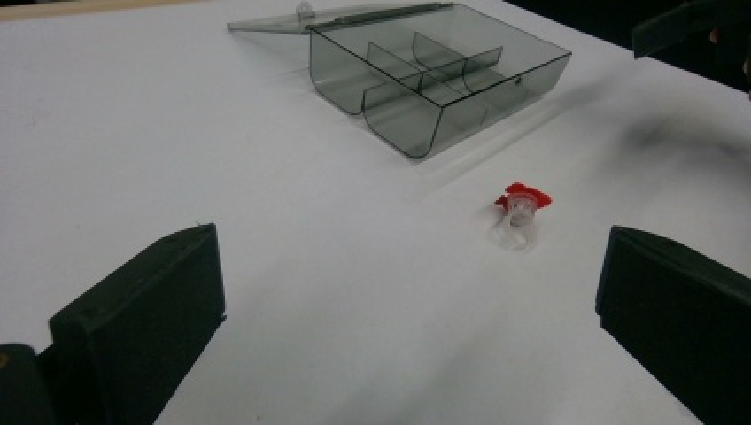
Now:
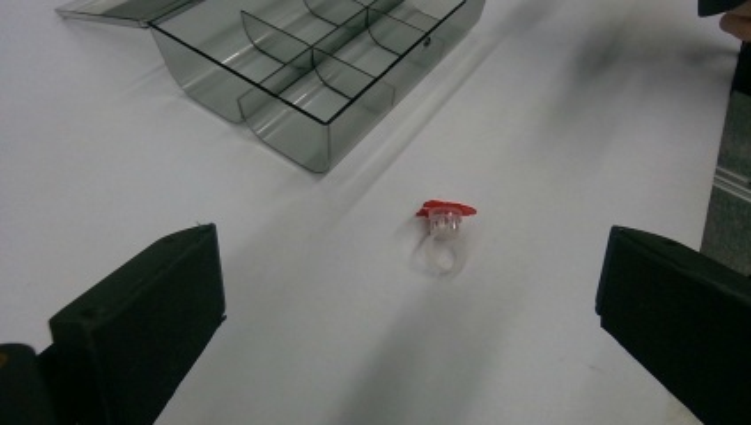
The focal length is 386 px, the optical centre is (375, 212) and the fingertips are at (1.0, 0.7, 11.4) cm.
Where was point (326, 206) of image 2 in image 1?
[419, 182]
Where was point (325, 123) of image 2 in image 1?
[440, 106]
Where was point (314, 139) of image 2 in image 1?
[421, 128]
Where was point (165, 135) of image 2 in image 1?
[294, 112]
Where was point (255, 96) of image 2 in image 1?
[382, 92]
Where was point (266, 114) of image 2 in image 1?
[384, 110]
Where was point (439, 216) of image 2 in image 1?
[519, 200]
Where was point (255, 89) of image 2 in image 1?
[387, 80]
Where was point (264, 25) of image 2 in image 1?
[389, 56]
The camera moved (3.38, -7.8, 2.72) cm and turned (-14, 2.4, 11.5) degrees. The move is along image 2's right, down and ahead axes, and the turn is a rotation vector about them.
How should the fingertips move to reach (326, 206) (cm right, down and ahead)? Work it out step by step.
Same point in image 1: (419, 182)
Lens distortion: small
Without the rotation = (419, 182) rotated by (14, -2.4, -11.5) degrees = (388, 77)
Parallax in y = 77 - 206 = -129 px
Pixels from centre = 77 - 212 = -135 px
Depth = (focal length * move down - pixels from centre * move ahead) / parallax = (386 * (-7.8) - (-135) * 2.72) / (-129) = (-3010.8 - (-367.2)) / (-129) = -2643.6 / (-129) = 20.5 cm
Right of the camera = (x - centre x) * depth / focal length = (326 - 375) * 20.5 / 386 = -2.6 cm
Down from the camera = (y - centre y) * depth / focal length = (206 - 212) * 20.5 / 386 = -0.3 cm
From the fingertips = (right, down, depth) - fingertips = (-2.6, -0.3, 20.5) - (1.0, 0.7, 11.4) = (-3.6, -1.0, 9.1) cm
Between the fingers? no
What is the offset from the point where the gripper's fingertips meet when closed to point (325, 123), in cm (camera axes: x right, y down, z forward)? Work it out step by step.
Same point in image 1: (440, 106)
Lens distortion: small
Without the rotation = (440, 106) rotated by (14, -2.4, -11.5) degrees = (395, -14)
Parallax in y = -14 - 123 = -137 px
Pixels from centre = -14 - 212 = -226 px
Depth = (focal length * move down - pixels from centre * move ahead) / parallax = (386 * (-7.8) - (-226) * 2.72) / (-137) = (-3010.8 - (-614.72)) / (-137) = -2396.08 / (-137) = 17.5 cm
Right of the camera = (x - centre x) * depth / focal length = (325 - 375) * 17.5 / 386 = -2.3 cm
Down from the camera = (y - centre y) * depth / focal length = (123 - 212) * 17.5 / 386 = -4.0 cm
From the fingertips = (right, down, depth) - fingertips = (-2.3, -4.0, 17.5) - (1.0, 0.7, 11.4) = (-3.3, -4.7, 6.1) cm
Between the fingers? no
